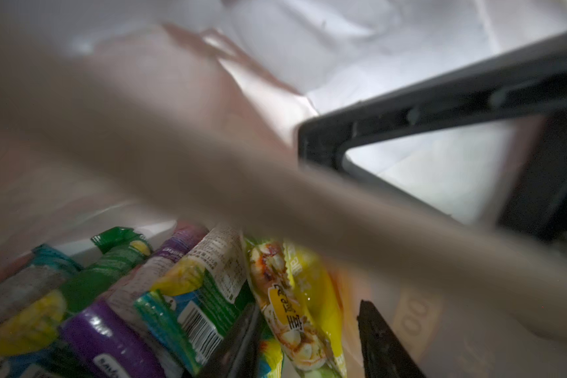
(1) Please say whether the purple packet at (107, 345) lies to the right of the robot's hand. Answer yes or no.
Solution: no
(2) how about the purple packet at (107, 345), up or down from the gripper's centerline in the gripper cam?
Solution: down
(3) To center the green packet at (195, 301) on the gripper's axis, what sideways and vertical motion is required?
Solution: 0.065 metres to the left, 0.022 metres down
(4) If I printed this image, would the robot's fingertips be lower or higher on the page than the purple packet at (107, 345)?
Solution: higher
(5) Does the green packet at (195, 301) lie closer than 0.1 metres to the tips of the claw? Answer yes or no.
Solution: yes
